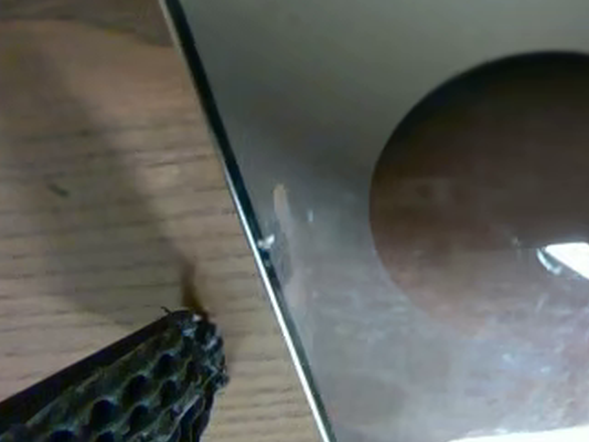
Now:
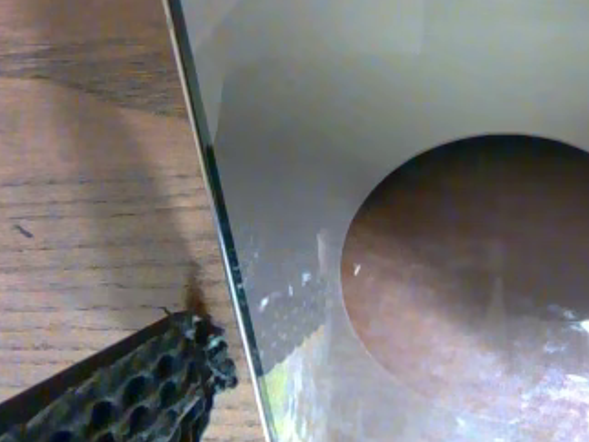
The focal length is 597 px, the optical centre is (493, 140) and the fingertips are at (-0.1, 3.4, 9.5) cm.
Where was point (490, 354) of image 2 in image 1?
[531, 285]
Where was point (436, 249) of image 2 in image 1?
[466, 184]
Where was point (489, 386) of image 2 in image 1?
[533, 316]
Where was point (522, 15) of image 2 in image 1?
out of view
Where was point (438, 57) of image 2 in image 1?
out of view
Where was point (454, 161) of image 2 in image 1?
[478, 89]
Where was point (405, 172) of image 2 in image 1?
[427, 108]
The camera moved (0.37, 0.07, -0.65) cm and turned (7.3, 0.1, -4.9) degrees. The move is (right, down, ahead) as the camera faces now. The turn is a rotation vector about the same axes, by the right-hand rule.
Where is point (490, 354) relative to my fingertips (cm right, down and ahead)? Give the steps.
Match in image 1: (531, 285)
Lens distortion: small
Without the rotation = (531, 285) rotated by (-7.3, -0.1, 4.9) degrees = (515, 371)
Disparity in x = 515 - 490 = 25 px
Pixels from centre = 515 - 493 = 22 px
Depth = (focal length * move right - pixels from centre * move ahead) / disparity = (597 * 0.37 - 22 * (-0.65)) / 25 = (220.89 - (-14.3)) / 25 = 235.19 / 25 = 9.4 cm
Right of the camera = (x - centre x) * depth / focal length = (490 - 493) * 9.4 / 597 = 0.0 cm
Down from the camera = (y - centre y) * depth / focal length = (354 - 140) * 9.4 / 597 = 3.4 cm
From the fingertips = (right, down, depth) - fingertips = (0.0, 3.4, 9.4) - (-0.1, 3.4, 9.5) = (0.1, 0.0, -0.1) cm
Would the fingertips close on that exact spot? yes
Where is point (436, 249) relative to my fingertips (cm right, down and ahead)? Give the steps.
Match in image 1: (466, 184)
Lens distortion: small
Without the rotation = (466, 184) rotated by (-7.3, -0.1, 4.9) degrees = (457, 259)
Disparity in x = 457 - 436 = 21 px
Pixels from centre = 457 - 493 = -36 px
Depth = (focal length * move right - pixels from centre * move ahead) / disparity = (597 * 0.37 - (-36) * (-0.65)) / 21 = (220.89 - 23.4) / 21 = 197.49 / 21 = 9.4 cm
Right of the camera = (x - centre x) * depth / focal length = (436 - 493) * 9.4 / 597 = -0.9 cm
Down from the camera = (y - centre y) * depth / focal length = (249 - 140) * 9.4 / 597 = 1.7 cm
From the fingertips = (right, down, depth) - fingertips = (-0.9, 1.7, 9.4) - (-0.1, 3.4, 9.5) = (-0.8, -1.7, -0.1) cm
Would the fingertips close on that exact spot? maybe
